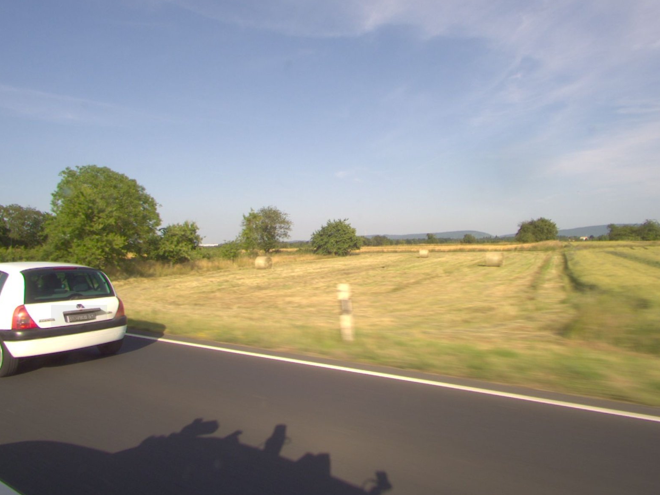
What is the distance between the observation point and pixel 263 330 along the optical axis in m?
8.05

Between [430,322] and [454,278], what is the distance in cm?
1613

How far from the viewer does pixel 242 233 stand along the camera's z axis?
2144 inches

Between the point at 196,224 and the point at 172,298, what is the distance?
2954 centimetres

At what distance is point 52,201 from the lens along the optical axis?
115 ft

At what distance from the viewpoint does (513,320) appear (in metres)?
11.5

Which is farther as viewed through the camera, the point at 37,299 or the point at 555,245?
the point at 555,245

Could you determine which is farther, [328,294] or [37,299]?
[328,294]

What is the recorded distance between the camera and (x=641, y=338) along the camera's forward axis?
7693mm

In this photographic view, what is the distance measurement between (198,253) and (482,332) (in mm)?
42892

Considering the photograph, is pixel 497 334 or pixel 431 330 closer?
pixel 497 334

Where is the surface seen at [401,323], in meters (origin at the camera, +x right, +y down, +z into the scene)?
(1.98, 2.04, 11.62)

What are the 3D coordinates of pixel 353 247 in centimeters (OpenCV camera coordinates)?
(441, 6, 7873)

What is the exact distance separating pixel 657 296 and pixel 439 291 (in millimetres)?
9367

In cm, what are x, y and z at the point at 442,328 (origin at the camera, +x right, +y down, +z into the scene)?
(296, 204, 1103)

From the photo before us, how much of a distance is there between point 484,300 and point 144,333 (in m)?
14.3

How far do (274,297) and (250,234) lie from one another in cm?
3695

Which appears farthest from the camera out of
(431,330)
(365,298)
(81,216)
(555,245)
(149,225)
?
(555,245)

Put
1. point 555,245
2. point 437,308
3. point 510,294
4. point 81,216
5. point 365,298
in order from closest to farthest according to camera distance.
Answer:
point 437,308 < point 365,298 < point 510,294 < point 81,216 < point 555,245

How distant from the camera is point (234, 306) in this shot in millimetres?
16381

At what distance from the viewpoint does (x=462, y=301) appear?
16.4m

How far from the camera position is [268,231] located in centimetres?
7318

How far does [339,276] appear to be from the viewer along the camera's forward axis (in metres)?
31.7
